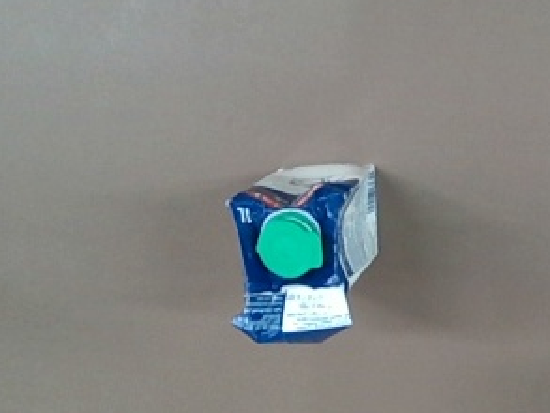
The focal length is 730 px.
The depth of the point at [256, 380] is 0.593 m.
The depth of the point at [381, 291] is 0.561 m.
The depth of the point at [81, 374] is 0.621 m.
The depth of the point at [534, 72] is 0.514 m.
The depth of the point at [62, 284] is 0.612 m.
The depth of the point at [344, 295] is 0.370 m.
